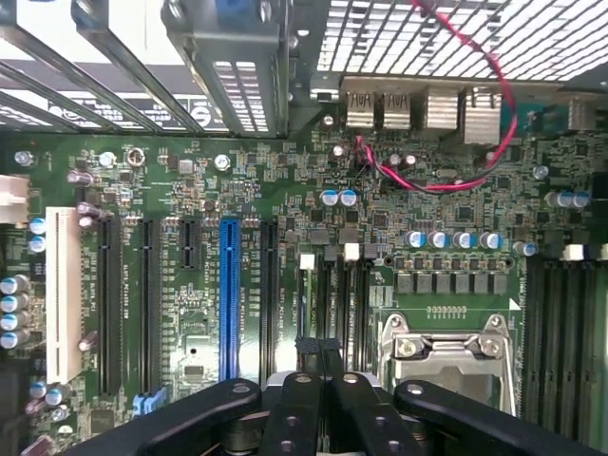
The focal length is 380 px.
<question>Tell me how far into the scene the motherboard at pixel column 286, row 218 sits, measured from the camera.</question>
<answer>I'd say 0.196 metres.</answer>
<question>Tell me how far into the scene pixel column 372, row 119 sits, measured from the camera.</question>
<answer>I'd say 0.181 metres.</answer>
<question>Tell me how far into the scene pixel column 50, row 95 sits, measured from the camera.</question>
<answer>I'd say 0.136 metres.</answer>
<question>Tell me how far into the scene pixel column 96, row 72 sits, measured from the camera.</question>
<answer>I'd say 0.114 metres.</answer>
<question>Tell me how far into the scene pixel column 210, row 163 sits, measured from the camera.</question>
<answer>I'd say 0.194 metres.</answer>
<question>Tell me how far into the scene pixel column 171, row 324 sits, measured from the camera.</question>
<answer>I'd say 0.196 metres.</answer>
<question>Does pixel column 577, row 163 lie beyond 0.3 metres of the camera?</question>
<answer>No</answer>
